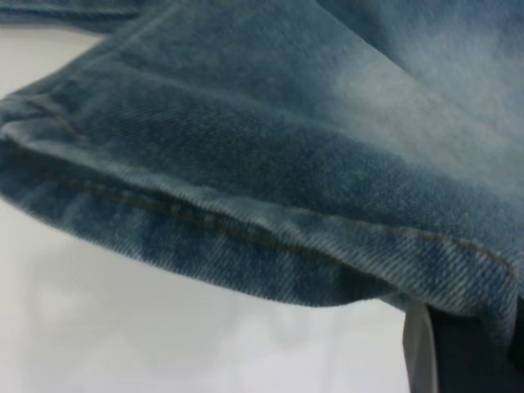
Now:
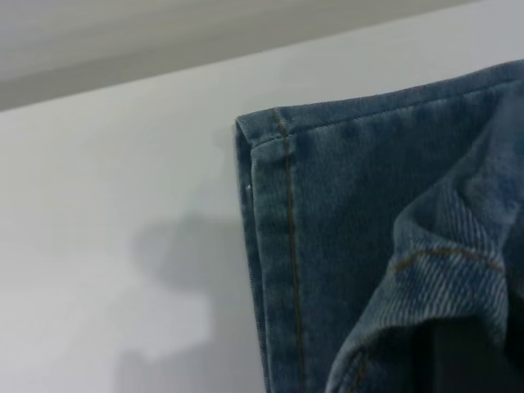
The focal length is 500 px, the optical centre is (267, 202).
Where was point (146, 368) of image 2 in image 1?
out of view
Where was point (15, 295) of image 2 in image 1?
out of view
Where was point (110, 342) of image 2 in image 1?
out of view
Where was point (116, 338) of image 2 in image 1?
out of view
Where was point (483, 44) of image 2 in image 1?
out of view
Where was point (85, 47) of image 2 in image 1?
out of view
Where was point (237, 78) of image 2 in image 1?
out of view
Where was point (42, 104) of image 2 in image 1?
out of view
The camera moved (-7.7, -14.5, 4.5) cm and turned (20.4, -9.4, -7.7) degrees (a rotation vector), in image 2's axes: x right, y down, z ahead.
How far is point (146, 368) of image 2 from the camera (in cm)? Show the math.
In image 1: out of view, so can't triangulate
Estimated depth ≈ 21.5 cm
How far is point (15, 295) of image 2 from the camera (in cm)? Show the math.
In image 1: out of view, so can't triangulate
Estimated depth ≈ 21.8 cm
